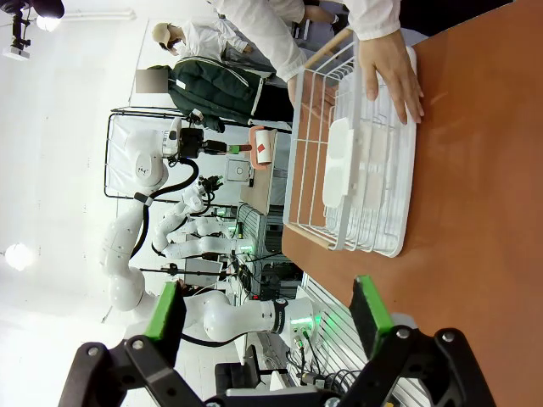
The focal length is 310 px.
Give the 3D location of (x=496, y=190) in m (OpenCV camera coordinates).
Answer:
(0.321, -0.027, 0.356)

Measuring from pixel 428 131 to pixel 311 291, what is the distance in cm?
70.2

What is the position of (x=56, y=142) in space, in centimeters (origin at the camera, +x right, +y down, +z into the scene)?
(-229.7, -71.9, 265.2)

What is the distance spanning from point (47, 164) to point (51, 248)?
92.7 cm

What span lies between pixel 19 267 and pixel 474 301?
403.4 cm

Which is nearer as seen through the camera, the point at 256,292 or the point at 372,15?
the point at 372,15

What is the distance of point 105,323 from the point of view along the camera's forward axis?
9.209 ft

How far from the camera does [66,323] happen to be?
266.1cm

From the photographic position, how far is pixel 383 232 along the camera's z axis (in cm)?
60.5

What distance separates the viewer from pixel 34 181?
2629 mm

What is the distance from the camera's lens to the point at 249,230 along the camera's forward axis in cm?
215.4

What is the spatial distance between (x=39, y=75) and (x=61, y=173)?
1.184 meters

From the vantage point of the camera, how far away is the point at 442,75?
0.472 m

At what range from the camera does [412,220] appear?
0.547 metres

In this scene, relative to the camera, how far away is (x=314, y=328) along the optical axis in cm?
97.9

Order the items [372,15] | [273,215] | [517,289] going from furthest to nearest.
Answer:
[273,215], [372,15], [517,289]

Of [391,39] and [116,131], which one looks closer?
[391,39]

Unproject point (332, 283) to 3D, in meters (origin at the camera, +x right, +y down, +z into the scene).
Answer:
(0.173, 0.214, 0.858)

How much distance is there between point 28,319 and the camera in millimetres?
2502

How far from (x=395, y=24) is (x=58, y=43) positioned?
12.085ft

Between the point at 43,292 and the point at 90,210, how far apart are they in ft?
4.188

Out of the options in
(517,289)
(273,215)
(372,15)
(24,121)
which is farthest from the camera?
(24,121)

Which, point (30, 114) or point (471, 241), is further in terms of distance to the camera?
point (30, 114)
